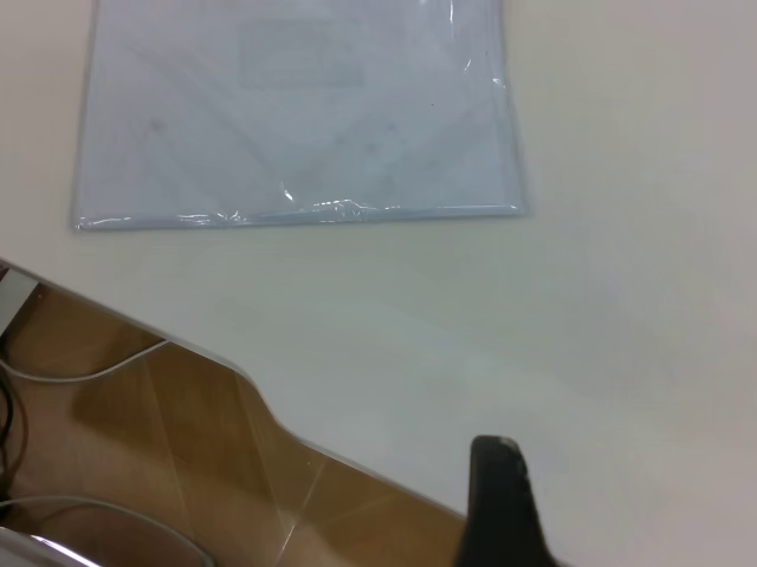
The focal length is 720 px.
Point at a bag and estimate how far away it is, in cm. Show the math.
Location: (296, 106)
Edges: (82, 115), (512, 115)
Apparent size = 512 - 82 = 430 px
Physical size: about 31.8 cm
Distance = focal length * physical size / apparent size = 720 * 31.8 / 430 = 53.2 cm
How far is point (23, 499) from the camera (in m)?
1.256
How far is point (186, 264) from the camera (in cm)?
49.1
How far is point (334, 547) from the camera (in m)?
1.235
